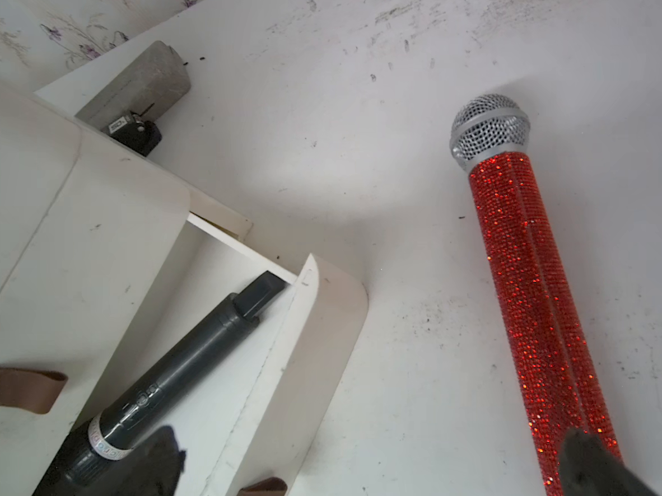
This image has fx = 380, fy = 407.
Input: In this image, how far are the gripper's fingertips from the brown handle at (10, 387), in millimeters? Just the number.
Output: 230
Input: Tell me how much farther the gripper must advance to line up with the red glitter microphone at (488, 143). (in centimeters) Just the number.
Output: 17.2
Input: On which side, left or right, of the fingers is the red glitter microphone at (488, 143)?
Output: right
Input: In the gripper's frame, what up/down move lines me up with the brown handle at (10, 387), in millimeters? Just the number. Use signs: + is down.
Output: 76
